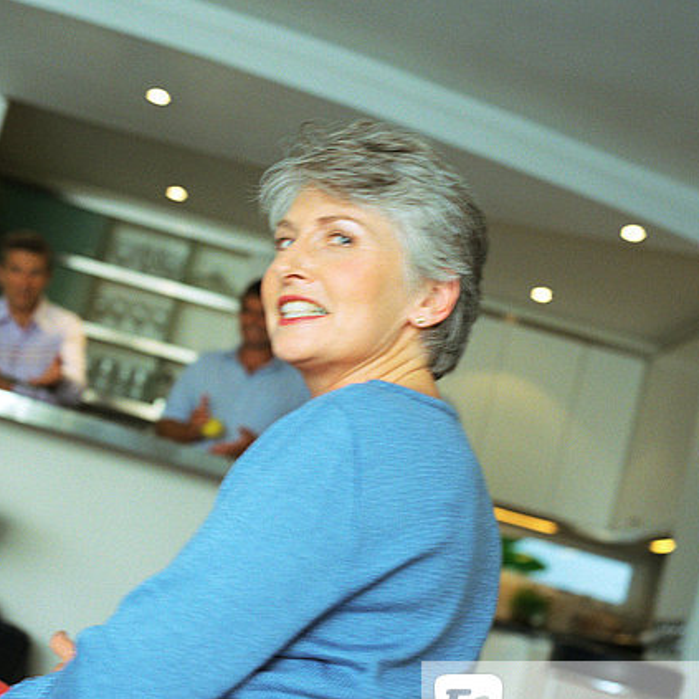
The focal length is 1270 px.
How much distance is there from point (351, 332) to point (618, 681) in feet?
7.79

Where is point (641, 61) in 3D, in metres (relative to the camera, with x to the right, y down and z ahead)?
(0.92, -0.91, 4.06)

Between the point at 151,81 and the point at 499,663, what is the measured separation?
359cm

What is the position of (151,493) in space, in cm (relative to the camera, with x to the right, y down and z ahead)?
(-65, 47, 413)

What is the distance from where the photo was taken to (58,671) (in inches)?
41.6

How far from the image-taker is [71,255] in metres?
7.02

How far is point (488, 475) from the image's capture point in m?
7.49

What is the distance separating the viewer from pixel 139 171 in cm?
651

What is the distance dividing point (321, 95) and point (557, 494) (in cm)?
364

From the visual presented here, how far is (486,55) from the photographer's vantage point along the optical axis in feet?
14.1

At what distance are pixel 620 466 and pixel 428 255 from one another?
643cm

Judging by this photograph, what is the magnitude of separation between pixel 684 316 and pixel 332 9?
10.4 feet

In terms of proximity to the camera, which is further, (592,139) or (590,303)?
(590,303)

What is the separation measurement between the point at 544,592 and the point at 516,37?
4.53m

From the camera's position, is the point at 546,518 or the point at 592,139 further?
the point at 546,518

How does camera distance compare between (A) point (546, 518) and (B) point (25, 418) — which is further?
(A) point (546, 518)

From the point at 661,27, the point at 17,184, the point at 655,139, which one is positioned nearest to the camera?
the point at 661,27

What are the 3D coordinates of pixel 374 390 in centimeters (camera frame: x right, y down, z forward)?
(2, 4, 108)

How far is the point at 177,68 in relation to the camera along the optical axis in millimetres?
4592

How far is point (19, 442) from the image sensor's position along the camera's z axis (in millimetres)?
4092

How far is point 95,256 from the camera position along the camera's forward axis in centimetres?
706

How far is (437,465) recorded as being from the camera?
3.49ft

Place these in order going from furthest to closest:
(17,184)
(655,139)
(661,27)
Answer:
(17,184) > (655,139) > (661,27)
